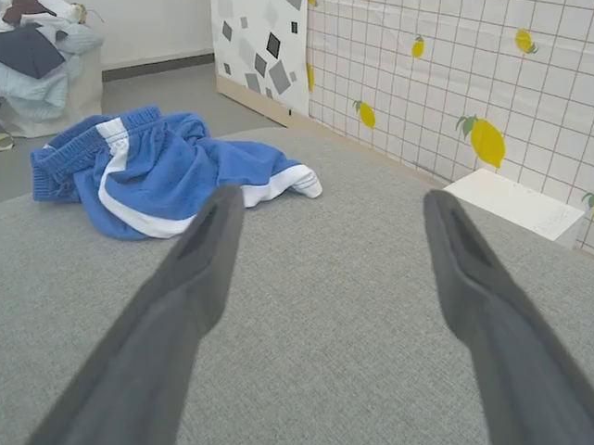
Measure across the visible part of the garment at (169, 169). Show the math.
Physical size ≈ 22.2 cm
Endpoints: (32, 192), (281, 152)
Size in the image = √((281 − 32)² + (192 − 152)²) = 252 px
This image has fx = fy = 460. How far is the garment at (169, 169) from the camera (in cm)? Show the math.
Distance from the camera = focal length × physical size ÷ size in the image = 460 × 22.2 ÷ 252 = 40.5 cm
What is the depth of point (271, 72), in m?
1.450
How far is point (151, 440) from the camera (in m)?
0.060
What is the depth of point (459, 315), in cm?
8.3
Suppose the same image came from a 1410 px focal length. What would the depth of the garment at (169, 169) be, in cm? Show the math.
Distance from the camera = focal length × physical size ÷ size in the image = 1410 × 22.2 ÷ 252 = 124.2 cm
